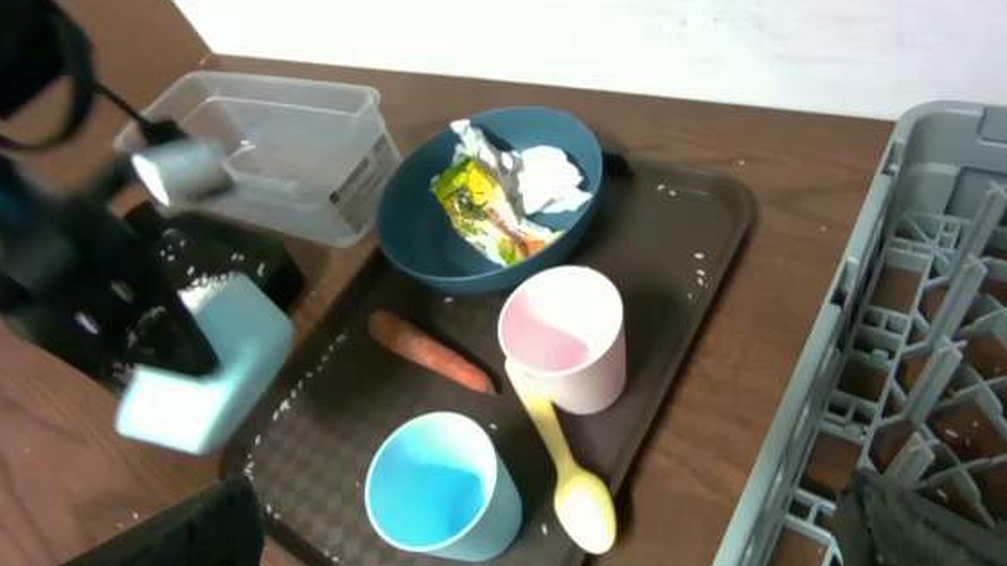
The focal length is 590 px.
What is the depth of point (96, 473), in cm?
50.4
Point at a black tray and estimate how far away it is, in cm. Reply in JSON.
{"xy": [677, 212], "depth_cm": 48.3}
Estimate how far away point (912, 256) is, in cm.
38.5
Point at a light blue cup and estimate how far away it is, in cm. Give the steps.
Position in the image: (441, 495)
Endpoints: (370, 471), (518, 498)
Apparent size = sqrt((518 - 370)^2 + (498 - 471)^2) = 150 px
True size: about 8.6 cm
Distance from the camera = focal length * true size / apparent size = 590 * 8.6 / 150 = 33.8 cm
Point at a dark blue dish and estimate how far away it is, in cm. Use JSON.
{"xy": [428, 250], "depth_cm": 51.8}
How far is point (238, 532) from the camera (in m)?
0.09
